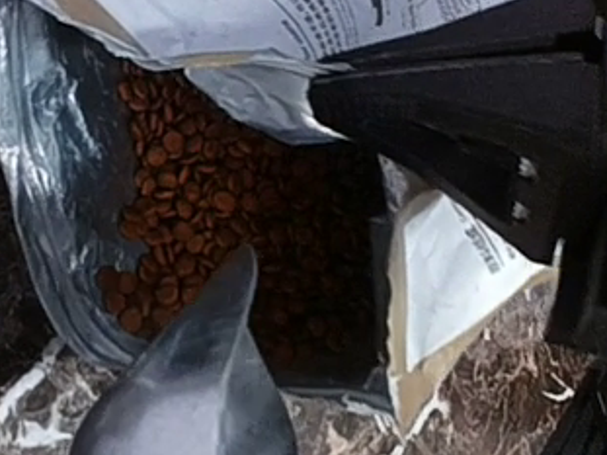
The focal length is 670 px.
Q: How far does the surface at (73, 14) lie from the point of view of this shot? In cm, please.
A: 17.3 centimeters
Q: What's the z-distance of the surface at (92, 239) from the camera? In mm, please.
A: 222 millimeters
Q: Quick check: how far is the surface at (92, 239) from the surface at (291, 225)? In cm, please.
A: 8.2 centimeters
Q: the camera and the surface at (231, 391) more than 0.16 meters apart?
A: No
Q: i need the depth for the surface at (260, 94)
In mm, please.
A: 193 millimeters
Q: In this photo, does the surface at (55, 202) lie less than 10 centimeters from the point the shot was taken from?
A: No
